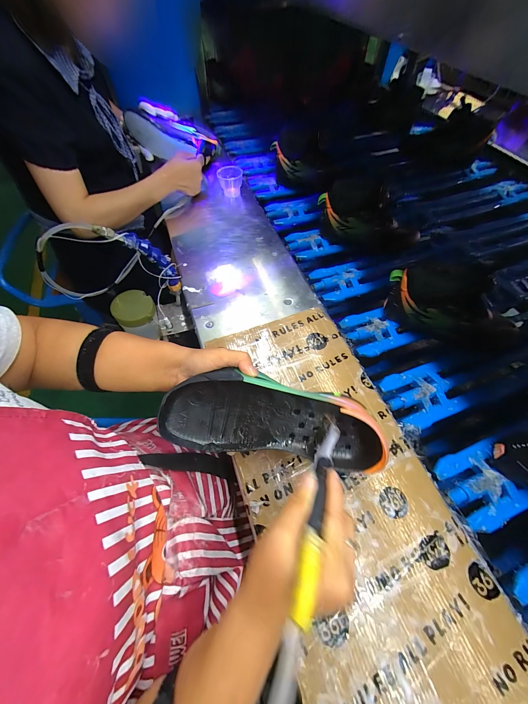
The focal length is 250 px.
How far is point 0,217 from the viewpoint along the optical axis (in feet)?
5.142

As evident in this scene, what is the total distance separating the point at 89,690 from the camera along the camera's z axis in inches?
5.40

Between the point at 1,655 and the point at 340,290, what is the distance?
0.592m

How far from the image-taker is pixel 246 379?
0.281 meters

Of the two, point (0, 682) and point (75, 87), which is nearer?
point (0, 682)

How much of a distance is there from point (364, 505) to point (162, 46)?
1149 mm

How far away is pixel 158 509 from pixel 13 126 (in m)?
0.629

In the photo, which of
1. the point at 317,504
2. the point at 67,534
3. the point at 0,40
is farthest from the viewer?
the point at 0,40

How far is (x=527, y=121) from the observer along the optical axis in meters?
0.909

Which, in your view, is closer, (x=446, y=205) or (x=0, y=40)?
(x=0, y=40)

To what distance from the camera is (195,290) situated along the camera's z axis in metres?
0.495

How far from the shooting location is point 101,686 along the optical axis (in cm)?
14.5

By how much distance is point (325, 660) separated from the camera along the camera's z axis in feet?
0.823

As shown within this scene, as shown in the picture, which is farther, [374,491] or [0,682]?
[374,491]

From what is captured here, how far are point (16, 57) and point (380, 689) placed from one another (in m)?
0.936

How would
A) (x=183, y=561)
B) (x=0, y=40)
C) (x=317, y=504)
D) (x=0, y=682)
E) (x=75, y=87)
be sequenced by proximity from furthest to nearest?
1. (x=75, y=87)
2. (x=0, y=40)
3. (x=183, y=561)
4. (x=317, y=504)
5. (x=0, y=682)

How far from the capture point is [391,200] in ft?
2.472

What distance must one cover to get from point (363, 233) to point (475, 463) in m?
0.493

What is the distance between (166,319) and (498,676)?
0.615m

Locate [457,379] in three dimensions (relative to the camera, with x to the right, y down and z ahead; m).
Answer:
(0.339, 0.048, 0.446)

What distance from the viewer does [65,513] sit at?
166 mm

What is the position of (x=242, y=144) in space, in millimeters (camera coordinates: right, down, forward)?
(-73, -693, 852)

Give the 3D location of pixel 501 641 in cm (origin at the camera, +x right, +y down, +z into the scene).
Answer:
(23.9, 29.1, 25.6)
